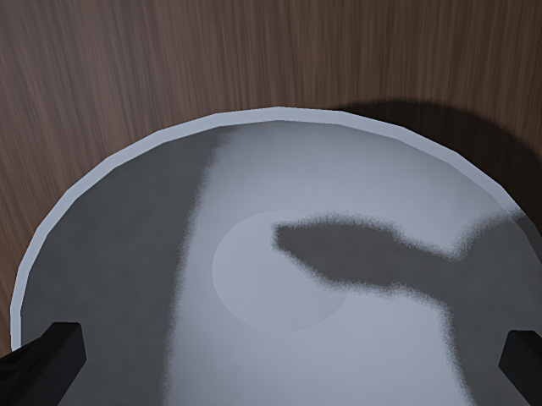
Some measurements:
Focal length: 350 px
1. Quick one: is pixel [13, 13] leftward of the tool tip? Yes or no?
Yes.
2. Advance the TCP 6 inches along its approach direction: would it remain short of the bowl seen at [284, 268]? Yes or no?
No.
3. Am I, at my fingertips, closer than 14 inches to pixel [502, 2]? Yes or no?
Yes.
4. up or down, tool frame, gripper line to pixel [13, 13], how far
3.4 inches up.
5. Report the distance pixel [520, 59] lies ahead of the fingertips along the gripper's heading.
3.0 inches.
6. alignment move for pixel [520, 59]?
3.7 inches right, then 2.8 inches up.
